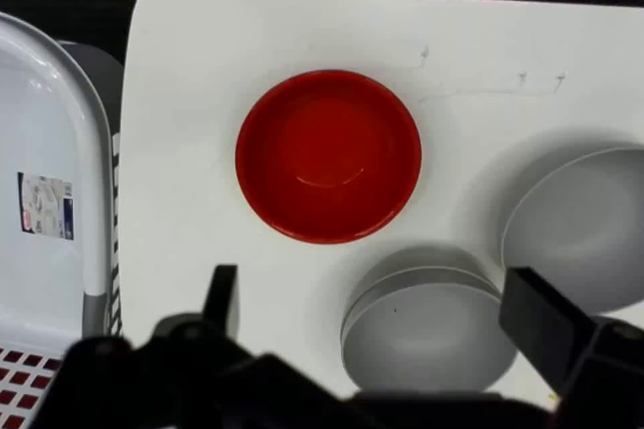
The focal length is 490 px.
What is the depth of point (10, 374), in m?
0.919
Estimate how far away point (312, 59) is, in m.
0.450
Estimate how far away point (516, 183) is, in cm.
48.7
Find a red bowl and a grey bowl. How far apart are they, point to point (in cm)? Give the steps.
Red bowl: at (327, 142), depth ≈ 48.2 cm
Grey bowl: at (608, 222), depth ≈ 49.3 cm
Difference in the image plane ≈ 29.3 cm
Depth difference = 49.3 − 48.2 = 1.1 cm
Straight-line distance = √(difference in the image plane² + depth difference²) = √(29.3² + 1.1²) = 29.3 cm
